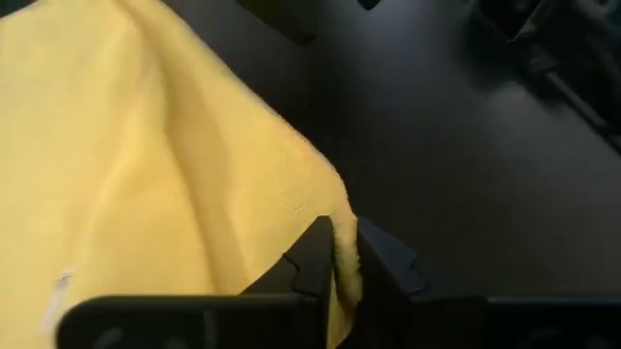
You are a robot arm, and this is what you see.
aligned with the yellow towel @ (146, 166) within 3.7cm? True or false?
False.
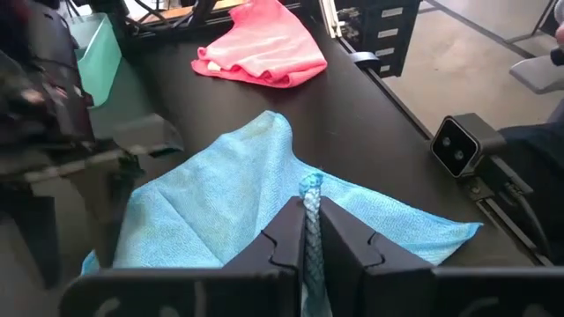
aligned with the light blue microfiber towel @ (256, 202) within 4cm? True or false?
False.
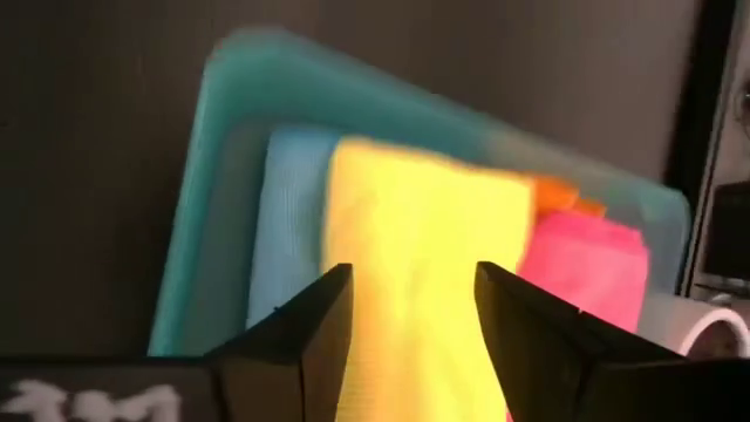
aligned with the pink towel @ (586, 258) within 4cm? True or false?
False.
